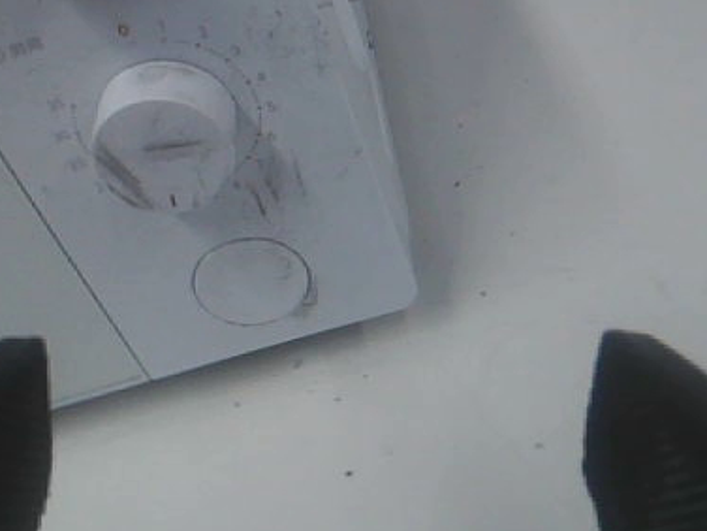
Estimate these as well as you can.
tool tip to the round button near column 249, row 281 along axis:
146 millimetres
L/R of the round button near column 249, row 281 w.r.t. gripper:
left
